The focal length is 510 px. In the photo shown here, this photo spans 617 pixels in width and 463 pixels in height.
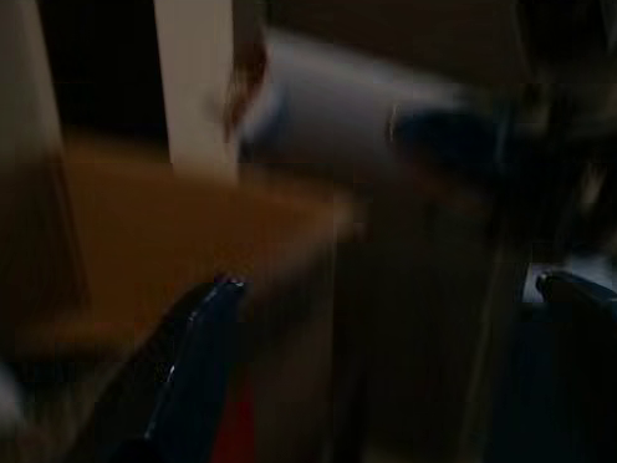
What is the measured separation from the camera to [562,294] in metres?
0.096

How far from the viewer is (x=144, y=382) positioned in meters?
0.074

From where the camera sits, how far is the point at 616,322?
0.078m

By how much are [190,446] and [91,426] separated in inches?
0.65

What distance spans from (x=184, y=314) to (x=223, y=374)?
0.050 feet

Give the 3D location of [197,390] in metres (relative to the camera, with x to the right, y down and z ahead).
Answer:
(-0.018, 0.025, 0.082)

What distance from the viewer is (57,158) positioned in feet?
1.690

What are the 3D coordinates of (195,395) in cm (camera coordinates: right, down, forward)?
(-1.8, 2.6, 8.1)

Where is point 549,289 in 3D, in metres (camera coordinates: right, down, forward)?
(0.050, 0.012, 0.101)

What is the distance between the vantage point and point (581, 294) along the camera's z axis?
0.292ft

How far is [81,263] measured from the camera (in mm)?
559

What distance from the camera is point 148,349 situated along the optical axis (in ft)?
0.263

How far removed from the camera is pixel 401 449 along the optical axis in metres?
0.938

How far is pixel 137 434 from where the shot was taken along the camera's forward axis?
66 millimetres
